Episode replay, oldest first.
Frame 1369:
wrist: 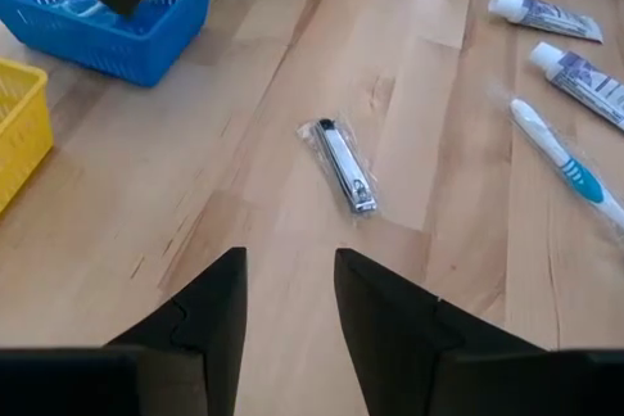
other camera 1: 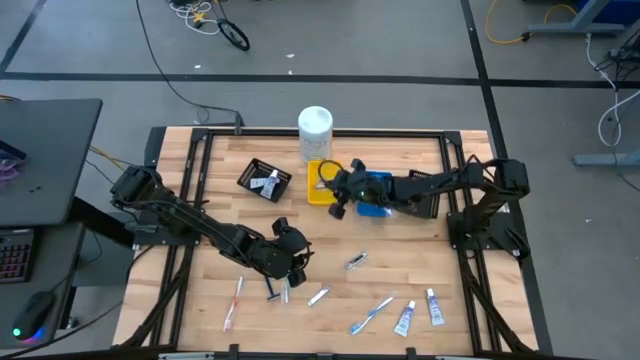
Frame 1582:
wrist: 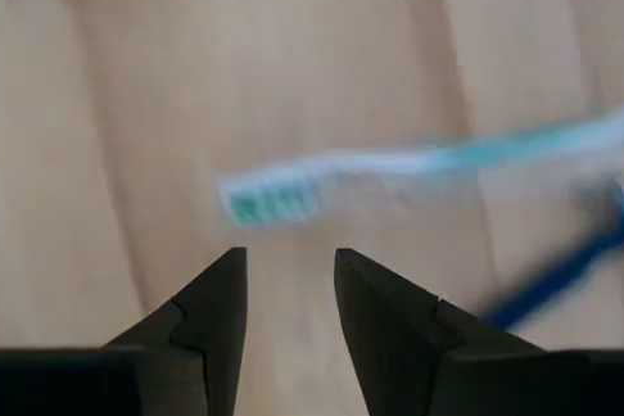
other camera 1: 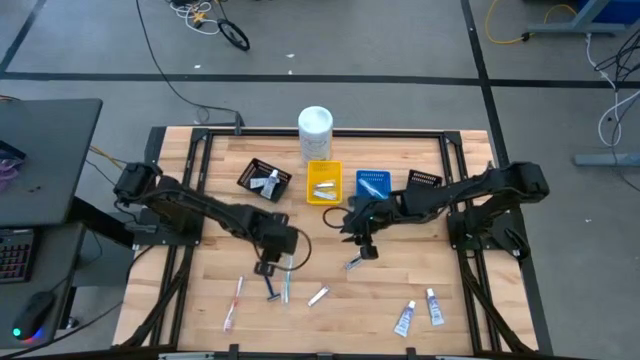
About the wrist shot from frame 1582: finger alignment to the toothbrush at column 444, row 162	right 62 millimetres / up 14 millimetres
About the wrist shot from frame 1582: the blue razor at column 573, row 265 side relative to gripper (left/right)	right
